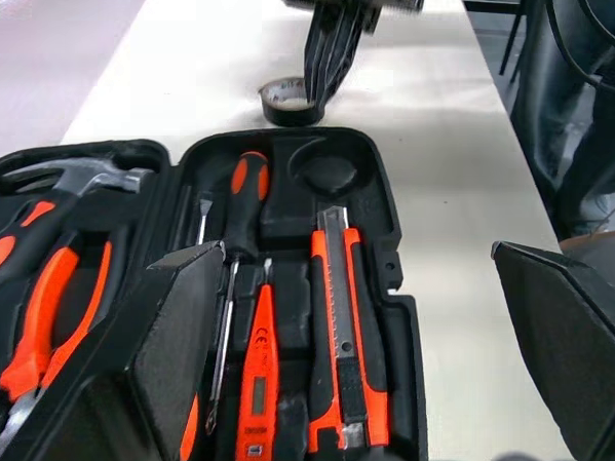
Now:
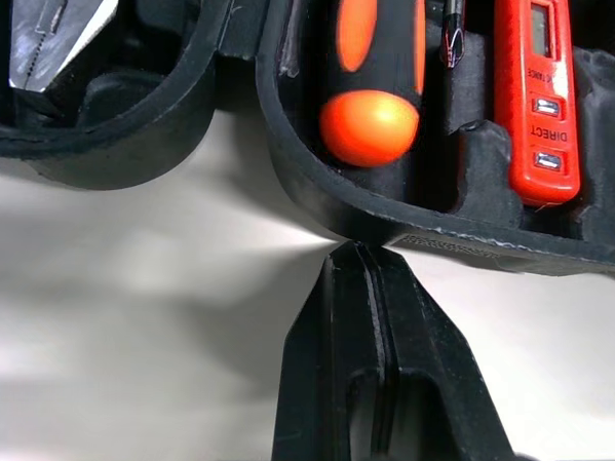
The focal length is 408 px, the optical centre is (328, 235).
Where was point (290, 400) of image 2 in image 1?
on the gripper
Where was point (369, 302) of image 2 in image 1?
on the gripper
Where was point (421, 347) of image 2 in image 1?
on the gripper
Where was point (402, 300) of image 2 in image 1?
on the gripper
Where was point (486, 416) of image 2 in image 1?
on the gripper
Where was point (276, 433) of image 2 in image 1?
on the gripper
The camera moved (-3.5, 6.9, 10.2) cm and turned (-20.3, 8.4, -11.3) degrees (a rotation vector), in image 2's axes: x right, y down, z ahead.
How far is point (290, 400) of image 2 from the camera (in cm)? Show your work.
Match in image 1: it moves with the camera, so can't triangulate
Depth ≈ 5.8 cm
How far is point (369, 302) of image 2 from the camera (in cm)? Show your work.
Match in image 1: it moves with the camera, so can't triangulate
Depth ≈ 7.0 cm
